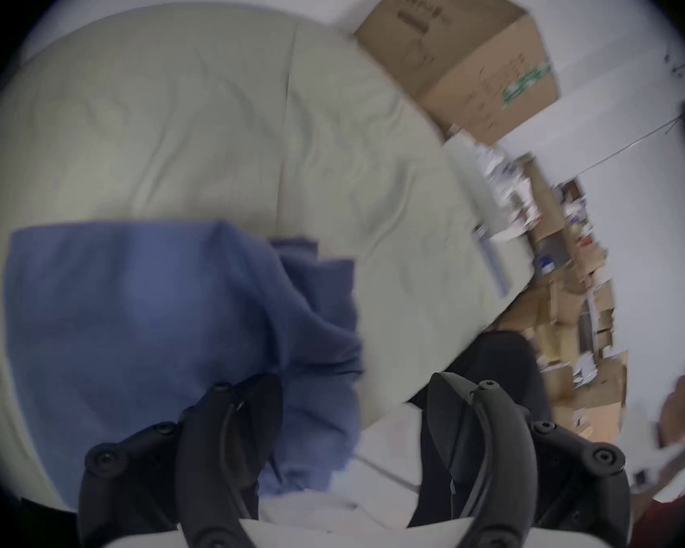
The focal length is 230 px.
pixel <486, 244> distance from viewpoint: 43.0 centimeters
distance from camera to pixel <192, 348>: 12.3 centimeters
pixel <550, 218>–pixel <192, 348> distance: 174.0 centimeters
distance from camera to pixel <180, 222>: 13.7 centimeters
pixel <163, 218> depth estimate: 13.2 centimeters
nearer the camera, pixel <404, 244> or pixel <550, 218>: pixel <404, 244>
